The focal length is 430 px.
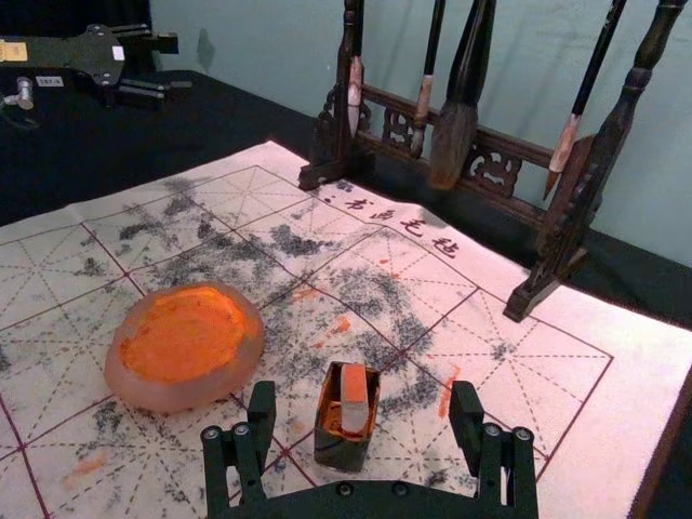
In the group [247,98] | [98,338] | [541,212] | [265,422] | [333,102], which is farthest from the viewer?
[247,98]

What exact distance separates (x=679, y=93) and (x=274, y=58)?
526 millimetres

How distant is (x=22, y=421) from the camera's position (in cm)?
23.4

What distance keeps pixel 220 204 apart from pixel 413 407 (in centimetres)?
28.0

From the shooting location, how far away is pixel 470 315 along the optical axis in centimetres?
31.0

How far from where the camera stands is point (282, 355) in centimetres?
27.5

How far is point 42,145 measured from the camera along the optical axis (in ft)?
1.696

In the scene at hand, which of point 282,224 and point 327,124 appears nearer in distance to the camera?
point 282,224

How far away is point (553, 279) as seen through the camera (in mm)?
318

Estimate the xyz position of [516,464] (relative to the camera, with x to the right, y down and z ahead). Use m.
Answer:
(0.052, 0.062, 0.127)

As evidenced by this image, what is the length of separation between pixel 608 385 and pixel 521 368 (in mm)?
52

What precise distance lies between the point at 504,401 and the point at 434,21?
10.50 inches

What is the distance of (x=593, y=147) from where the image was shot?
266 millimetres

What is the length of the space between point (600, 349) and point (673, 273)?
136mm

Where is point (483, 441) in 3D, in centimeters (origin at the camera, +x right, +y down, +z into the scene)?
(4.5, 5.9, 13.7)

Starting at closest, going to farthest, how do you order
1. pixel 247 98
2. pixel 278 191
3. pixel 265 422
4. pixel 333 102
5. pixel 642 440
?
pixel 265 422
pixel 642 440
pixel 333 102
pixel 278 191
pixel 247 98

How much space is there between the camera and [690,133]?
1.094 feet

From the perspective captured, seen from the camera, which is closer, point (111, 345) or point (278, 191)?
point (111, 345)

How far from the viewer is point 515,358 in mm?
279

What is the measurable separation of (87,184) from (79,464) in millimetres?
326

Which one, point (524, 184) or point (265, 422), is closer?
point (265, 422)

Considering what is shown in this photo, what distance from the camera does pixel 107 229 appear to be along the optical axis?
1.259 ft

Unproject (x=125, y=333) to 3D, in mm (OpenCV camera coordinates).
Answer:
(-139, 47, 270)
